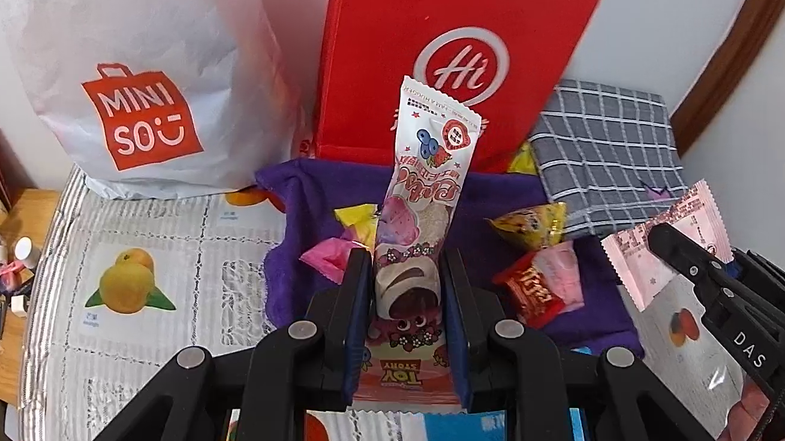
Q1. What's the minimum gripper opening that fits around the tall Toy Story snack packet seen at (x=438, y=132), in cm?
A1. 2.3 centimeters

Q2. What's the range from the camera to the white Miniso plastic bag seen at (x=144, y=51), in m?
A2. 0.189 meters

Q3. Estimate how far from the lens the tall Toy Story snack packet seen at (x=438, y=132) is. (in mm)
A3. 120 millimeters

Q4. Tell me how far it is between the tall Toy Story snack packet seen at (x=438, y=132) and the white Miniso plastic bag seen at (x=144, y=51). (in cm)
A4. 20.2 centimeters

